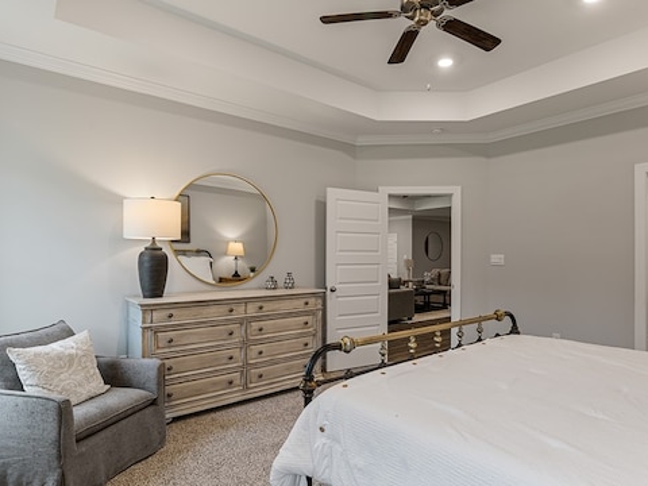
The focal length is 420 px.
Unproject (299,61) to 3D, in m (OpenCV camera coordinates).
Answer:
(-0.20, -1.55, 3.61)

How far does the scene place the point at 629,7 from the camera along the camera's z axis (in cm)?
257

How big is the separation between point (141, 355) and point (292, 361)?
125 cm

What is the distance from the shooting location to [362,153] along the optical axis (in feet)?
16.0

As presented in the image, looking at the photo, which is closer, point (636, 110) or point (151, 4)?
point (151, 4)

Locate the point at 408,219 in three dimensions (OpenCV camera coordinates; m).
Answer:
(2.48, -0.69, 11.99)

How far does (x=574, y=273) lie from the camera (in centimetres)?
390

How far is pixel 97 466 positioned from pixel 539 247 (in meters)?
4.07

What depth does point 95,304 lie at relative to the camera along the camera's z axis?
10.8 ft

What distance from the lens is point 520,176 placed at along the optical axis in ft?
14.4

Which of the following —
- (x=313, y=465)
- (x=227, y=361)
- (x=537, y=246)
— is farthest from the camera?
(x=537, y=246)

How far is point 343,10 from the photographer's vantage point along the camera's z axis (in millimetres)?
2803

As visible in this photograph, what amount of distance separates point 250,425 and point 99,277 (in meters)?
1.58

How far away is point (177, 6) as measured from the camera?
2869 millimetres

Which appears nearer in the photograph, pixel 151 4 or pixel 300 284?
pixel 151 4

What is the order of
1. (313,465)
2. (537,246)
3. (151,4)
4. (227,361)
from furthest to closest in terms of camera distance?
(537,246)
(227,361)
(151,4)
(313,465)

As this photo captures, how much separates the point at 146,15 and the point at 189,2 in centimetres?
34

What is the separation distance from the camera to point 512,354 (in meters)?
2.20

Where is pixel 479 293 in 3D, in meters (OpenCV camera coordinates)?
(1.80, 0.58, 4.65)

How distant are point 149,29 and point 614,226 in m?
4.12

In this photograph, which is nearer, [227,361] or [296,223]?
[227,361]

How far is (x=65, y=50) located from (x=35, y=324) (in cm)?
187

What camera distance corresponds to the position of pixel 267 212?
13.8ft
